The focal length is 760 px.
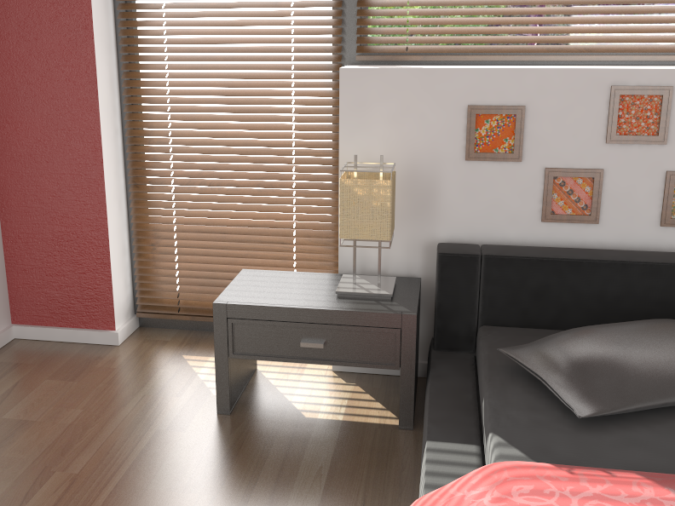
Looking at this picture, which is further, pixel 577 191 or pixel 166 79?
pixel 166 79

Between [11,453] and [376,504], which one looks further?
[11,453]

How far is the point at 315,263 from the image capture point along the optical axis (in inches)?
129

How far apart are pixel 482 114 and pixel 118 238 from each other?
1.64m

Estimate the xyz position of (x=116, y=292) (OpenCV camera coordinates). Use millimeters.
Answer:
(-970, 174, 3285)

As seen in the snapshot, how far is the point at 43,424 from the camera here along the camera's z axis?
263 cm

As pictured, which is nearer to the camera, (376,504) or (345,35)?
(376,504)

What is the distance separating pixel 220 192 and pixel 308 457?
1275mm

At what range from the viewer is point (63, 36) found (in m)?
2.97

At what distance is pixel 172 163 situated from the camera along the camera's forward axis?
10.7 feet

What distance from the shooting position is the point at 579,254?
2.67 m

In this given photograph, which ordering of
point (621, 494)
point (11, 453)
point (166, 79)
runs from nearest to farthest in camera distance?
point (621, 494) → point (11, 453) → point (166, 79)

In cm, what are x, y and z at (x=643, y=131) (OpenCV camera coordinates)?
(107, -42, 267)

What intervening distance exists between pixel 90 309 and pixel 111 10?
1.28m

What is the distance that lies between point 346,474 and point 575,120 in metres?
1.45

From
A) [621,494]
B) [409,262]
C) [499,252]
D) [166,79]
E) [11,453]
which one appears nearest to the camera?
[621,494]

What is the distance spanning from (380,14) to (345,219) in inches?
35.2

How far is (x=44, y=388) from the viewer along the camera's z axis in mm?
2889

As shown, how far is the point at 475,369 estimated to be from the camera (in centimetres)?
272

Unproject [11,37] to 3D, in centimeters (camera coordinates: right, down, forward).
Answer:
(-132, -87, 300)

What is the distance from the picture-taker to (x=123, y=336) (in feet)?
10.9

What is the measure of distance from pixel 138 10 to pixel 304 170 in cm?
98

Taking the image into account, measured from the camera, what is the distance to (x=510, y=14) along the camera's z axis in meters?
2.94
